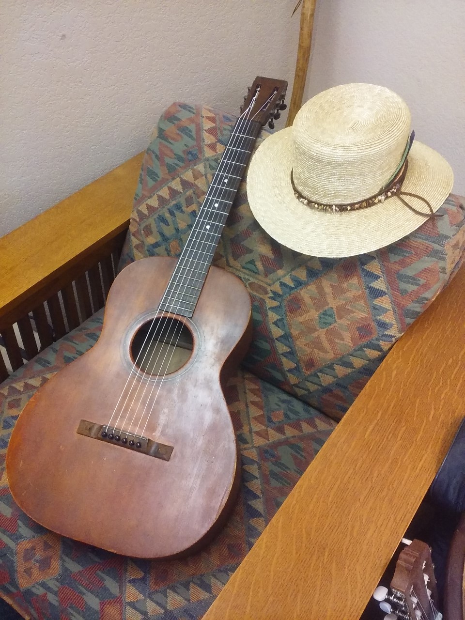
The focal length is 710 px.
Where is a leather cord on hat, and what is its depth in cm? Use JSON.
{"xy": [374, 199], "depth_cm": 115.0}
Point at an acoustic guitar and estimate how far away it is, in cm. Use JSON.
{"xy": [151, 393], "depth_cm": 120.6}
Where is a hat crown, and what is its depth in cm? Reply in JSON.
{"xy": [348, 142], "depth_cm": 110.9}
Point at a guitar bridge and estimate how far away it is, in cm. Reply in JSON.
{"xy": [124, 440], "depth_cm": 116.2}
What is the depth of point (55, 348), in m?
1.42
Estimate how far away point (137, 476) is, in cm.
113.3
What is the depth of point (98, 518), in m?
1.11
